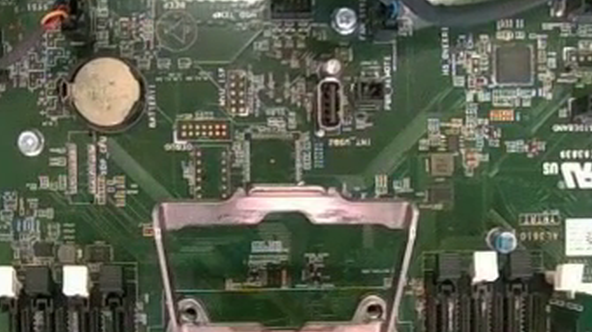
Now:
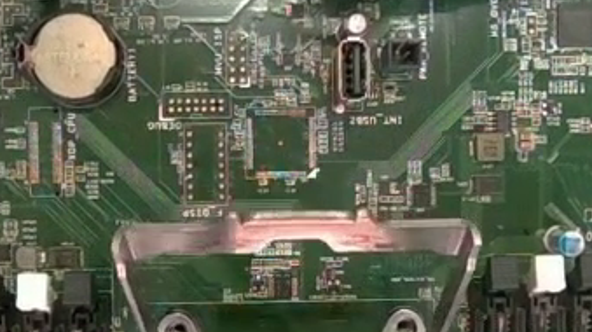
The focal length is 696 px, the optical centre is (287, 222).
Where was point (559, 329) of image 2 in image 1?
[497, 312]
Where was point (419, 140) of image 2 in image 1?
[384, 159]
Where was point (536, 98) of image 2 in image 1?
[480, 124]
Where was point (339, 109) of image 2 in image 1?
[320, 133]
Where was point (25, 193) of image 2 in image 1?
[65, 201]
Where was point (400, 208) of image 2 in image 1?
hidden
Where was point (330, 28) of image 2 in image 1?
[313, 68]
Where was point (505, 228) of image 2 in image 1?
[454, 229]
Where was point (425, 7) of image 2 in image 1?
[389, 50]
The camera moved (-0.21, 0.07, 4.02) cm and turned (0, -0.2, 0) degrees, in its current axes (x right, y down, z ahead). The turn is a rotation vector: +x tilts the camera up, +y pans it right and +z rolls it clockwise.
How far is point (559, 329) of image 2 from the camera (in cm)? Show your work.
In image 1: (497, 312)
Lens distortion: small
With the camera's turn undone = (497, 312) rotated by (0, 0.2, 0) degrees = (500, 312)
Shift in x = 500 - 559 = -59 px
Pixels from centre = 500 - 287 = 213 px
Depth = (focal length * move right - pixels from centre * move ahead) / shift = (696 * (-0.21) - 213 * 4.02) / (-59) = (-146.16 - 856.26) / (-59) = -1002.42 / (-59) = 17.0 cm
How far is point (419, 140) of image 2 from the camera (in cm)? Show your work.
In image 1: (384, 159)
Lens distortion: small
With the camera's turn undone = (384, 159) rotated by (0, 0.2, 0) degrees = (386, 159)
Shift in x = 386 - 419 = -33 px
Pixels from centre = 386 - 287 = 99 px
Depth = (focal length * move right - pixels from centre * move ahead) / shift = (696 * (-0.21) - 99 * 4.02) / (-33) = (-146.16 - 397.98) / (-33) = -544.14 / (-33) = 16.5 cm
